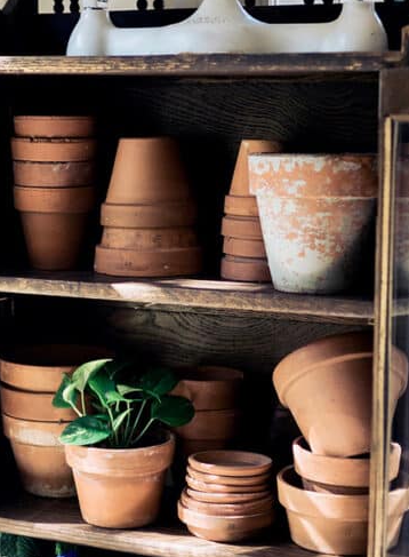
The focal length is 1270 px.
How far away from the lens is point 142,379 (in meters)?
2.11

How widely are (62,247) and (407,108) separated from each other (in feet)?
2.65

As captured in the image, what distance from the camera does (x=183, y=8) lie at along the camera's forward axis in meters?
2.35

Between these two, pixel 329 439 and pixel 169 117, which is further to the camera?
pixel 169 117

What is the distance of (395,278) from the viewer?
1.66 m

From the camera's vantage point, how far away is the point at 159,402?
81.8 inches

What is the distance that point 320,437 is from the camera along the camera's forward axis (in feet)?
6.45

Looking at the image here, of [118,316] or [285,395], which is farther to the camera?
[118,316]

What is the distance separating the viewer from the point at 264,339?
91.0 inches

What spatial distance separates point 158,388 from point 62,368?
19cm

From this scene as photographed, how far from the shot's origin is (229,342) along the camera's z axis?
2.34 metres

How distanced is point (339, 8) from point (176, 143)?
0.35 metres

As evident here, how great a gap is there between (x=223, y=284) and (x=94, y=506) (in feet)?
1.42

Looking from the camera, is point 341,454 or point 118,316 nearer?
point 341,454

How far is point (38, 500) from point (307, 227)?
729 mm

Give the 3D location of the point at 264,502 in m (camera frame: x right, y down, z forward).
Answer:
(0.10, 0.36, 2.04)

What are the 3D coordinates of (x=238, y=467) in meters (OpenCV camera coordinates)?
(0.05, 0.30, 2.05)

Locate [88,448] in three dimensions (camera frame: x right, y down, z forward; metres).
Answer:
(-0.19, 0.28, 2.07)

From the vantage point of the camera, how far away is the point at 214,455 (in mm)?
2138

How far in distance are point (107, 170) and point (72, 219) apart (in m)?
0.17

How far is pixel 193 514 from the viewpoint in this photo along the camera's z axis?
2.04m
